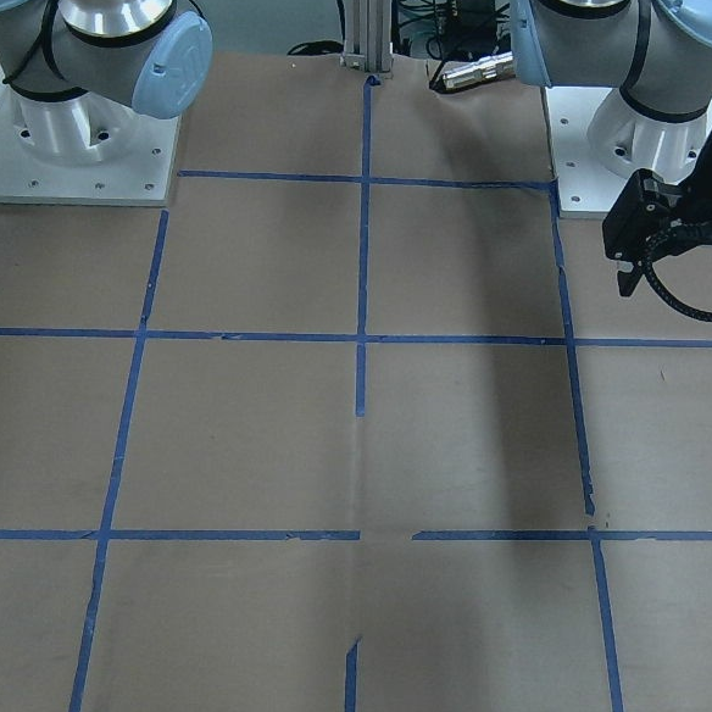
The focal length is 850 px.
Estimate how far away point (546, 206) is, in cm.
108.4
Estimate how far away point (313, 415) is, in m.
0.92
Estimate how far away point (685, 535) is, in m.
0.87
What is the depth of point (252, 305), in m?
0.99
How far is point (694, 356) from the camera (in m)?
0.98
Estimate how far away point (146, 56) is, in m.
0.87
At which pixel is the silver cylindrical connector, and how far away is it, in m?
(491, 68), 1.170 m
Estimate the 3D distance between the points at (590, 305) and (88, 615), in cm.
64.0
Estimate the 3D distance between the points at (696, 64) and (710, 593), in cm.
58.3
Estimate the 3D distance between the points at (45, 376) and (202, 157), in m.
0.36
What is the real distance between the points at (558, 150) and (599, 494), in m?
0.49
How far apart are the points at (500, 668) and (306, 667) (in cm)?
18.1
